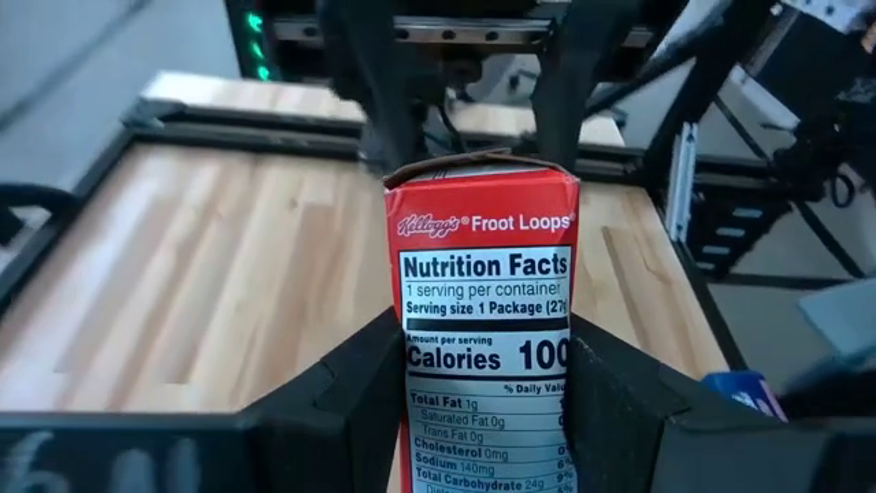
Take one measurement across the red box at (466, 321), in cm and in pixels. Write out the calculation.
Actual size: about 3.4 cm
Endpoints: (401, 322), (567, 320)
Size in the image = sqrt((567 - 401)^2 + (322 - 320)^2) = 166 px
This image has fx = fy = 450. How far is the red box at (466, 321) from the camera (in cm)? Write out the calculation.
Distance from the camera = focal length * actual size / size in the image = 450 * 3.4 / 166 = 9.2 cm
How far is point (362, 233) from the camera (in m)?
0.540
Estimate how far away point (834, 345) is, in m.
0.617
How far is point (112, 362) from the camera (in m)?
0.400
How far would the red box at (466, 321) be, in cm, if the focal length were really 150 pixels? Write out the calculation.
Distance from the camera = focal length * actual size / size in the image = 150 * 3.4 / 166 = 3.1 cm
